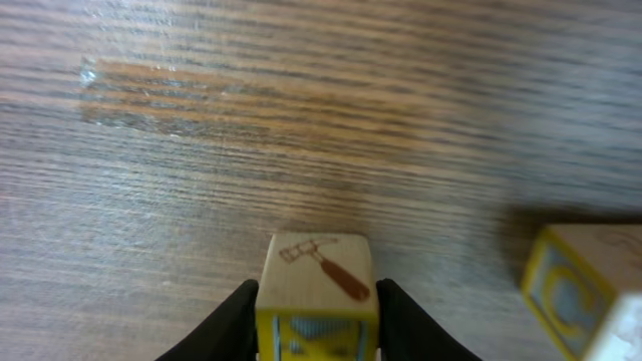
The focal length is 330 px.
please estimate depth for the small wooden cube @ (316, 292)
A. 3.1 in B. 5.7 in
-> A
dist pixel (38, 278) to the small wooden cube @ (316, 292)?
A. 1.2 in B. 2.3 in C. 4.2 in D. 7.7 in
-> C
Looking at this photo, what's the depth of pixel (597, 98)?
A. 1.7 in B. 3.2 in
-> B
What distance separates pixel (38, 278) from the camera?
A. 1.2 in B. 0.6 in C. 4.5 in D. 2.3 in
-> C
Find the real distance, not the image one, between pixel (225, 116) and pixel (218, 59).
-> 0.6 in
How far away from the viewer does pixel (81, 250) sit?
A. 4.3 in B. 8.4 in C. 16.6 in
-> A
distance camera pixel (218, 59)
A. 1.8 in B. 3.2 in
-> B
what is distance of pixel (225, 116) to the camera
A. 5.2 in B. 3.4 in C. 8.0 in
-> B
